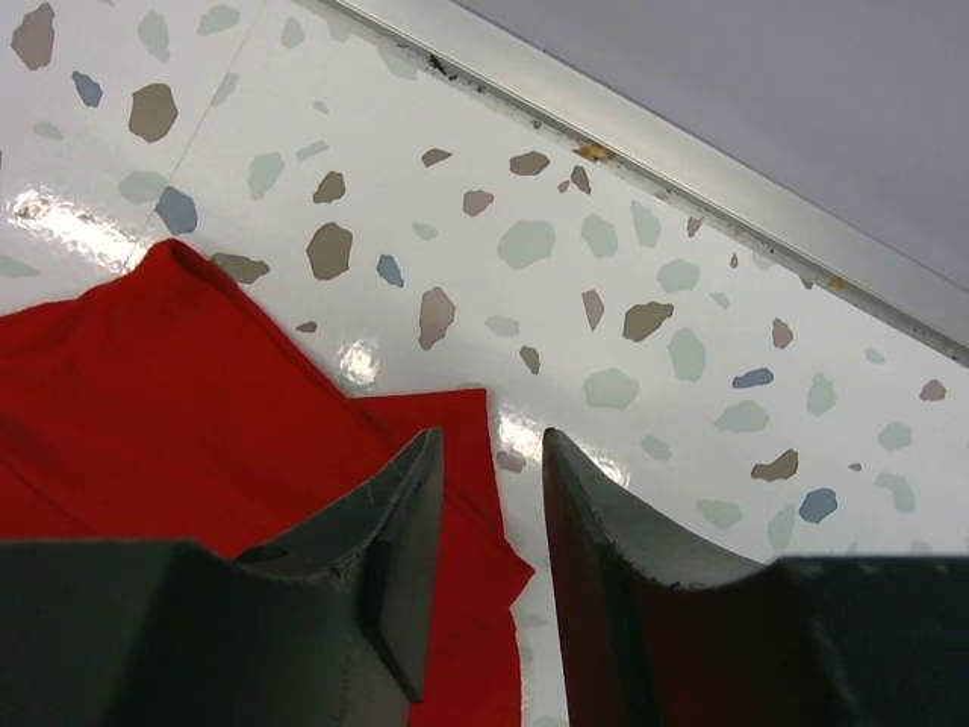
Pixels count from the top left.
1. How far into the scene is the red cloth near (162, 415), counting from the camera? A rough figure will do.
Depth: 19 cm.
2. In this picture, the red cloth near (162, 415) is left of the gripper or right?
Going by the photo, left.
